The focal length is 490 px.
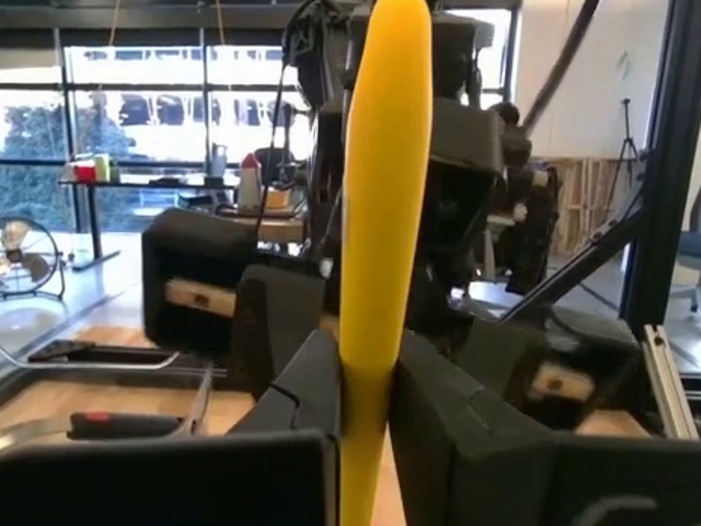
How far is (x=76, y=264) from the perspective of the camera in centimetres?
393.9

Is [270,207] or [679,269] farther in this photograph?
[679,269]

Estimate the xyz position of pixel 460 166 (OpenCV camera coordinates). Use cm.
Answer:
(3.6, -3.2, 16.6)

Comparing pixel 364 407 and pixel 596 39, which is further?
pixel 596 39

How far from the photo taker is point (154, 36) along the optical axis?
13.881ft

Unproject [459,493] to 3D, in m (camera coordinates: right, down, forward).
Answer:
(0.014, 0.031, 0.066)

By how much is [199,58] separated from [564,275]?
4437 millimetres

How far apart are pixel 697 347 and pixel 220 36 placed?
13.793 ft

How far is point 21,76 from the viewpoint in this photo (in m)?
4.24

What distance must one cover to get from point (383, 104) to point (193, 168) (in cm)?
467.5

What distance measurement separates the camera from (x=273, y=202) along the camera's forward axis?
207.5cm

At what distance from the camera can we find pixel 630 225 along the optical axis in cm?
53.4

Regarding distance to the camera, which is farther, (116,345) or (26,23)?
(26,23)

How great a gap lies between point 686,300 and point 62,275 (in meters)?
4.49

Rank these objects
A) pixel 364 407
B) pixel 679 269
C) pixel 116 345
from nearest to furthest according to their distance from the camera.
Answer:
pixel 364 407 → pixel 116 345 → pixel 679 269

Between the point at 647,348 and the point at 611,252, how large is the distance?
0.12 metres

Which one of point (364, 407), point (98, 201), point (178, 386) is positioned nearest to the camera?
point (364, 407)

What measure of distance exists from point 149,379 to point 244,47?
4267 millimetres

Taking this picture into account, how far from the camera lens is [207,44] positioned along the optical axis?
4.25 meters

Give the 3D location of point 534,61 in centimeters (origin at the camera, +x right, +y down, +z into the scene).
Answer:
(150.1, -165.8, 410.3)

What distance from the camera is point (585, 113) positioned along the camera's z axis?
13.530 ft

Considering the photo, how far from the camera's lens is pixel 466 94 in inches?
9.02

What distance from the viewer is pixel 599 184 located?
13.818 ft
